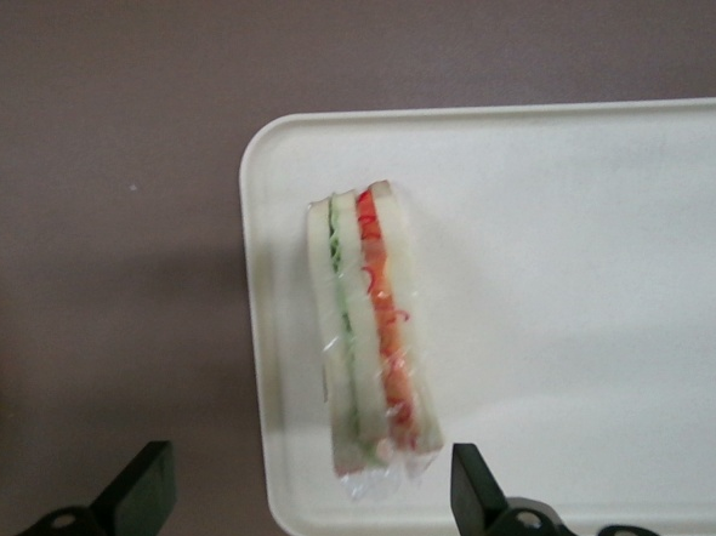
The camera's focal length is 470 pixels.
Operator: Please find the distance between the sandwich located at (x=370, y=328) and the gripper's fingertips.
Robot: 69 mm.
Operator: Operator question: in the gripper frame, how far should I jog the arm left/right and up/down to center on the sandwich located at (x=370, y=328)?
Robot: Right 21 mm / up 29 mm.
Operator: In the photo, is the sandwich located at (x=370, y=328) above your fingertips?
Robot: Yes.
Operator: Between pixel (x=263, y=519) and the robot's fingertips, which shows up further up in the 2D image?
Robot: The robot's fingertips.
